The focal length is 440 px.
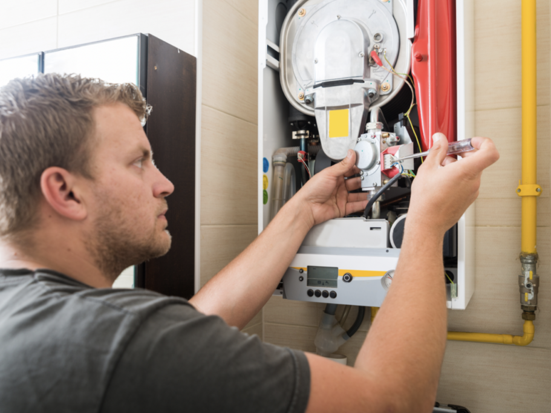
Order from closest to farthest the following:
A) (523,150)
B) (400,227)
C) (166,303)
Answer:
(166,303), (400,227), (523,150)

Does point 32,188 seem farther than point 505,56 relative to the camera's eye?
No

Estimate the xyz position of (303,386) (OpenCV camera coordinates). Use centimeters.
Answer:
(4, 24, 58)

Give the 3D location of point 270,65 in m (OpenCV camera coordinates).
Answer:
(-0.02, -0.45, 1.41)

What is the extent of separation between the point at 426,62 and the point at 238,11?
84cm

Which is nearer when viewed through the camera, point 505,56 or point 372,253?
point 372,253

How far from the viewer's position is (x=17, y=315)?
56 cm

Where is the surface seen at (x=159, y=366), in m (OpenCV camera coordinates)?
(-0.14, 0.19, 0.53)

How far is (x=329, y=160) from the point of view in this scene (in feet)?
4.65

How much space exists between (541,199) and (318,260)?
2.52ft

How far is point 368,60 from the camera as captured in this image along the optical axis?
4.31 ft

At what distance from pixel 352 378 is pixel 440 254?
35cm

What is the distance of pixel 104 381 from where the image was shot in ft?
1.68

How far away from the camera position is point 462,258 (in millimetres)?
1168

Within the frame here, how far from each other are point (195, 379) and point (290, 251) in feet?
2.41

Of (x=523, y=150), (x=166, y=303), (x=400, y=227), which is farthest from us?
(x=523, y=150)

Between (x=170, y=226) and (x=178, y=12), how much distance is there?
0.75 m

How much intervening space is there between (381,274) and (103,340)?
32.1 inches

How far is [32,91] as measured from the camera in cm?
72

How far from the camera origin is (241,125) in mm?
1723

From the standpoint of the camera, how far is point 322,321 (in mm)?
1593

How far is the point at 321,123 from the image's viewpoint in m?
1.34

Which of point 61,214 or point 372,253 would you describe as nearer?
point 61,214
